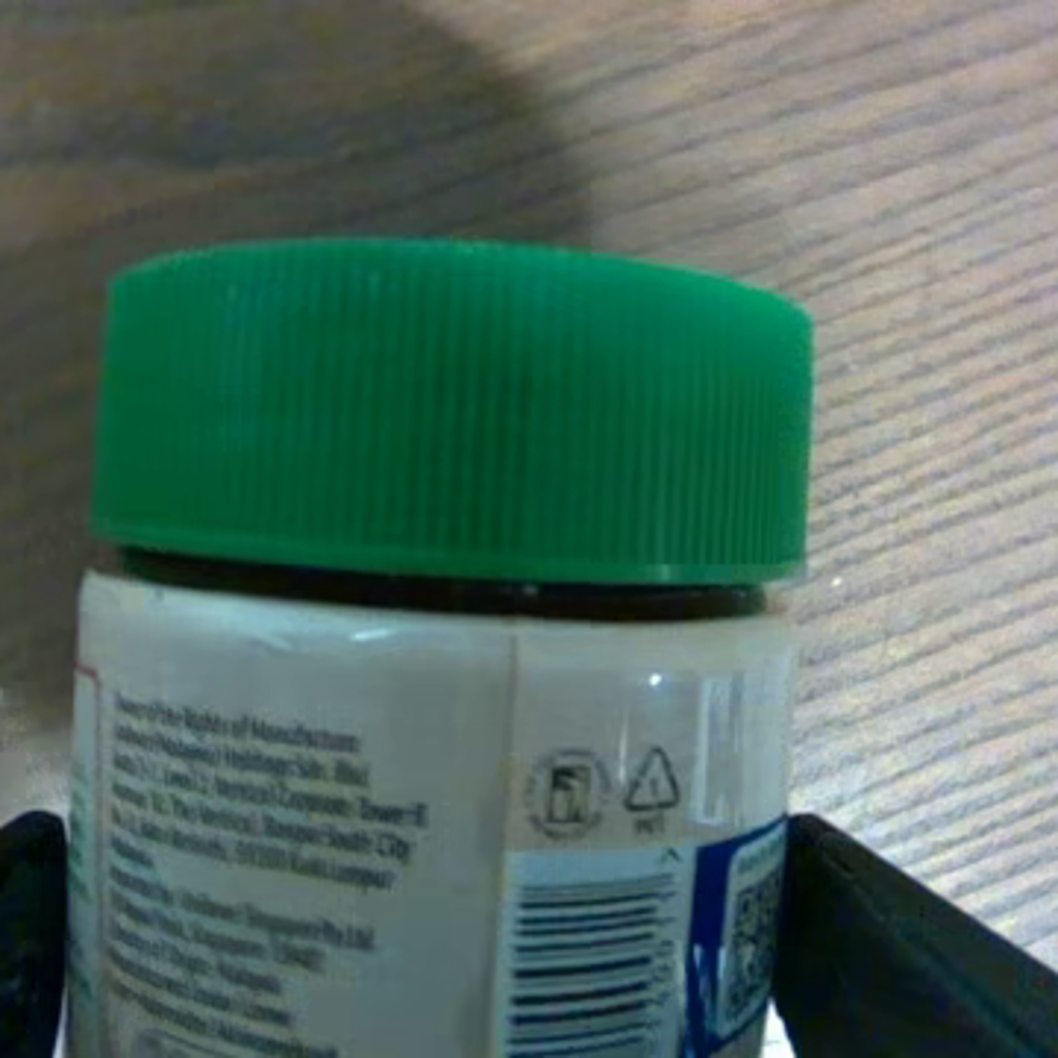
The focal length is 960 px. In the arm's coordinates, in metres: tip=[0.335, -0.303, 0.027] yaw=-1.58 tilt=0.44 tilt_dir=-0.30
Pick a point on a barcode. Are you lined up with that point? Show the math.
Barcode: pixel (595, 930)
Where the gripper would land: (400, 867)
Offset right in the picture ≈ 0.011 m
Offset up in the picture ≈ 0.006 m (measured parallel to the ground, though from here the point appears below the landing spot)
Picture right, in the arm's axes = (cos(yaw), sin(yaw)) = (cos(-1.58), sin(-1.58)) = (-0.009, -1.000)
Picture up, in the arm's axes = (-sin(yaw), cos(yaw)) = (1.000, -0.009)
Move = offset right × picture right + offset up × picture up = 0.011 × (-0.009, -1.000) + 0.006 × (1.000, -0.009) = (0.006, -0.011) m
Goal = tip + move = (0.335, -0.303) + (0.006, -0.011) = (0.341, -0.314) m
Distance to move = √(0.006² + (-0.011)²) = 0.013 m
Lined up (within 0.02 m)? 0.013 < 0.02, so yes
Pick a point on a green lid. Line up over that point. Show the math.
Green lid: pixel (439, 409)
Where the gripper would land: (400, 867)
Offset right in the picture ≈ -0.001 m
Offset up in the picture ≈ 0.043 m
Picture right, in the arm's axes = (cos(yaw), sin(yaw)) = (cos(-1.58), sin(-1.58)) = (-0.009, -1.000)
Picture up, in the arm's axes = (-sin(yaw), cos(yaw)) = (1.000, -0.009)
Move = offset right × picture right + offset up × picture up = -0.001 × (-0.009, -1.000) + 0.043 × (1.000, -0.009) = (0.043, 0.001) m
Goal = tip + move = (0.335, -0.303) + (0.043, 0.001) = (0.378, -0.302) m
Distance to move = √(0.043² + 0.001²) = 0.043 m
Already lined up (within 0.02 m)? 0.043 ≥ 0.02, so no
